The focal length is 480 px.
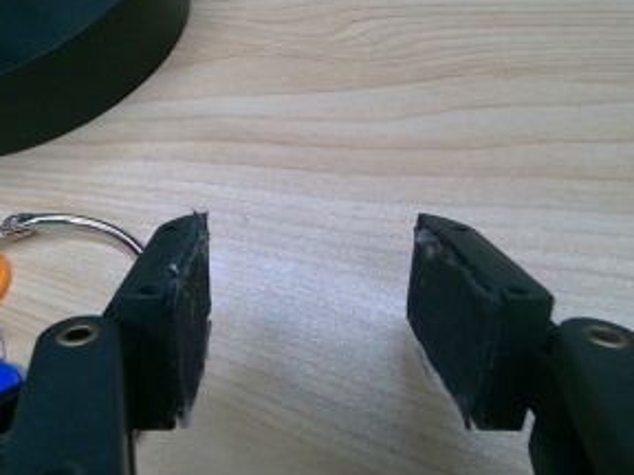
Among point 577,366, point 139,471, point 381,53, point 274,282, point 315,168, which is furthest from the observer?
point 381,53

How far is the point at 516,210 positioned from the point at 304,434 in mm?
82

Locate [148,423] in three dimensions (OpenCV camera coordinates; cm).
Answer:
(-2.7, 2.9, 7.3)

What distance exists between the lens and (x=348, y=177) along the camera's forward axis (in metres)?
0.15

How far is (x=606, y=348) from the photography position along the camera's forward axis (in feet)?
0.23

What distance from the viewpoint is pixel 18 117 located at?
0.15 metres

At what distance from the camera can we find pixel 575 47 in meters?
0.17

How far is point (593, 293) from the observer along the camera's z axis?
0.398 ft

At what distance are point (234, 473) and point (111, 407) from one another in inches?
2.34

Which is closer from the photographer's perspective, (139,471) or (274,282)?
(139,471)

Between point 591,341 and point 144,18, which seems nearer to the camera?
point 591,341

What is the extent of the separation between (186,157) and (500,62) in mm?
111

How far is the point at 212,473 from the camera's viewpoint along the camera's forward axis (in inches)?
4.10

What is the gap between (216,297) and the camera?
5.01 inches

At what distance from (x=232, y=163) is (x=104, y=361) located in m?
0.10

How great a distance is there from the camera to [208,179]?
15.0 cm

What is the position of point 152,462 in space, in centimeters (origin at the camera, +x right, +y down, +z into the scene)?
(-3.8, 5.2, 10.6)
